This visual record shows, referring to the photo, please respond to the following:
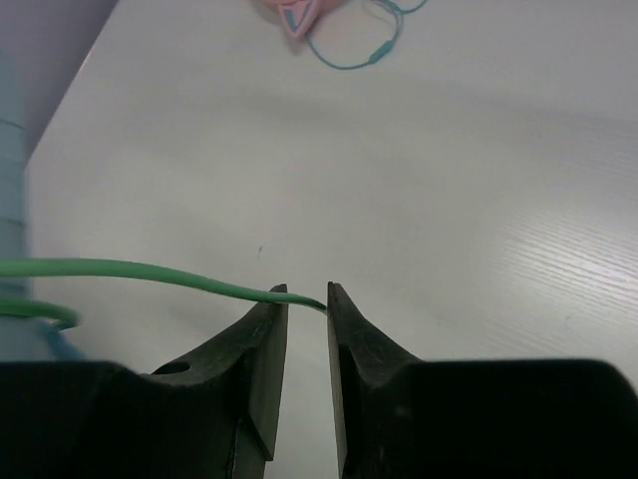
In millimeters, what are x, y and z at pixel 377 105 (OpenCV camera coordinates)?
(52, -126, 361)

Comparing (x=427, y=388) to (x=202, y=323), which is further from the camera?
(x=202, y=323)

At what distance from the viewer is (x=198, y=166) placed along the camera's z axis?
0.426m

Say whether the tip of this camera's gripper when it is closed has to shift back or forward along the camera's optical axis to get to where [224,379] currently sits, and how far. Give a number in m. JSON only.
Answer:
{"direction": "back", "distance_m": 0.082}

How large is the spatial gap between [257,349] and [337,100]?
33.0cm

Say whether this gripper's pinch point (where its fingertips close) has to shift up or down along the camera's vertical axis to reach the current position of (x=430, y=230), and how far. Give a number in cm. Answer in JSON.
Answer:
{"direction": "up", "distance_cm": 2.9}

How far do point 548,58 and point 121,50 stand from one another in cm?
52.9

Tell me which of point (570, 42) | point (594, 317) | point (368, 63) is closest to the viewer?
point (594, 317)

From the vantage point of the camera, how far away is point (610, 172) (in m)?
0.273

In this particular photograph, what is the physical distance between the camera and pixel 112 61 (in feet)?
1.784

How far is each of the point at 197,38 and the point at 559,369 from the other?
0.553 metres

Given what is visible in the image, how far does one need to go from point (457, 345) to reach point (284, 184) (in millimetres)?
208

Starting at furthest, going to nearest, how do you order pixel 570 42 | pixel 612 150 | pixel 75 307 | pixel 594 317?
1. pixel 75 307
2. pixel 570 42
3. pixel 612 150
4. pixel 594 317

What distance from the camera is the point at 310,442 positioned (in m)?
0.302

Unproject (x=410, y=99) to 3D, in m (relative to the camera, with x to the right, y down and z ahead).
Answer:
(0.079, -0.127, 0.350)

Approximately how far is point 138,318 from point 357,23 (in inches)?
14.74

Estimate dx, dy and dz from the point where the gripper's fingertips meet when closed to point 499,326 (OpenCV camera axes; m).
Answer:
(0.130, 0.040, 0.125)

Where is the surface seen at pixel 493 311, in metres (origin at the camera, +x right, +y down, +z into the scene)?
(0.123, 0.049, 0.278)

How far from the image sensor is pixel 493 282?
0.283 m

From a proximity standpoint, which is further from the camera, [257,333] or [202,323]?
[202,323]

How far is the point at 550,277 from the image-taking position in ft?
0.885

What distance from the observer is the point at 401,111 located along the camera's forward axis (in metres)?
0.350

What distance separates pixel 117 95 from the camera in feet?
1.701

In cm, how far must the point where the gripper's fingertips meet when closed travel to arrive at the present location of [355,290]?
17.7

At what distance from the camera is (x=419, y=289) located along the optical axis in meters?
0.302

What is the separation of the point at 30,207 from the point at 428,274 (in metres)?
0.528

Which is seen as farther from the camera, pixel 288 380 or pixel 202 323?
pixel 202 323
